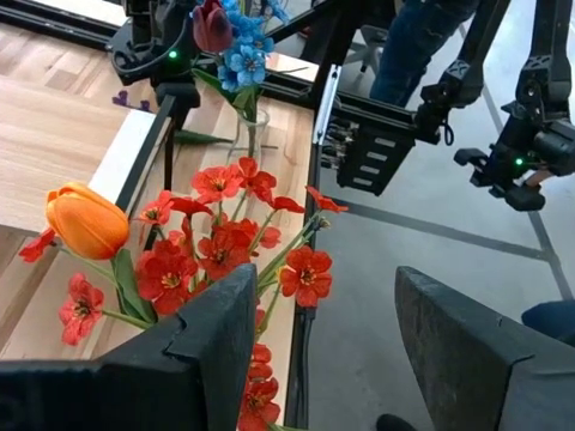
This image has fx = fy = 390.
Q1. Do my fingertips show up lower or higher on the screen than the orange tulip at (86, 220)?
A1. Lower

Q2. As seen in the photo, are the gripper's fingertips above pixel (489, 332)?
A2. Yes

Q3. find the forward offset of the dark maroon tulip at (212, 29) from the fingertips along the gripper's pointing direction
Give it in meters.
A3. 0.314m

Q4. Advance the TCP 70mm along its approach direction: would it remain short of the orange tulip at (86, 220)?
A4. Yes

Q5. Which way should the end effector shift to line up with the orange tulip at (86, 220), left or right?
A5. Left

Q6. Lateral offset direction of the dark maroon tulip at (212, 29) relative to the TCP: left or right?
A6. Left

